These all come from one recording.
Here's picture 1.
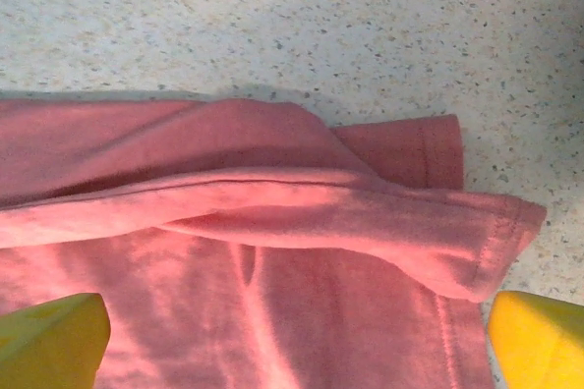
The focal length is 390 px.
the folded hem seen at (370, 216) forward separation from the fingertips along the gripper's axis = 7 centimetres
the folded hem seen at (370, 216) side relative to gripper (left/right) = right
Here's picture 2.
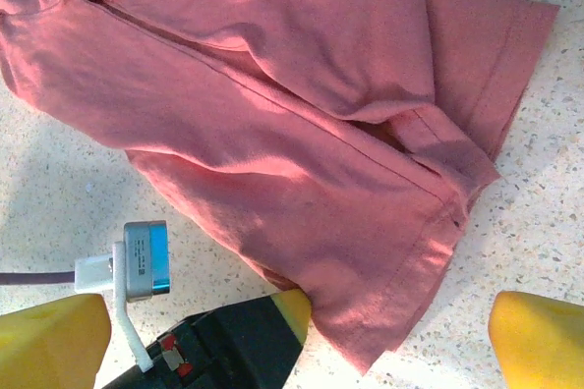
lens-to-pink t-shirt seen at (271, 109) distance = 26 centimetres
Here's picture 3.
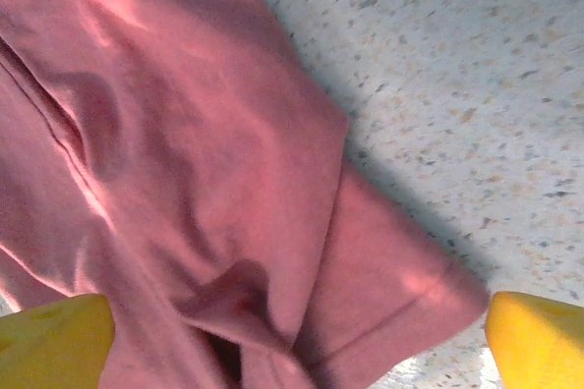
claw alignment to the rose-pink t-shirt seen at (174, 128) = left by 6 centimetres and up by 1 centimetre
